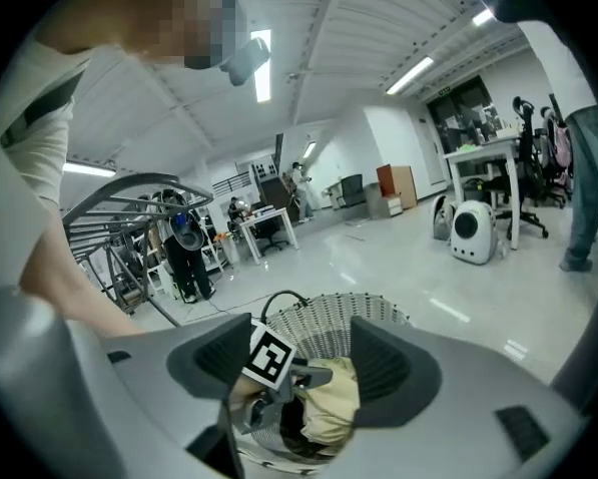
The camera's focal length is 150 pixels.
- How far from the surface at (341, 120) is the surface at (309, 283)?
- 4.14 m
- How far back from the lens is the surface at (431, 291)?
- 0.69 m
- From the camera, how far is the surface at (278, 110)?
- 2.71 m
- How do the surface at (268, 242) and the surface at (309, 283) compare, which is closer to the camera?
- the surface at (309, 283)
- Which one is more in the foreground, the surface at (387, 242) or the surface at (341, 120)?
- the surface at (387, 242)
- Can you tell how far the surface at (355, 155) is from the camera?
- 3.45 m
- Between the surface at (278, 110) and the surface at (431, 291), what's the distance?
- 3.90 m
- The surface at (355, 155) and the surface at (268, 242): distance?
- 3.07 m
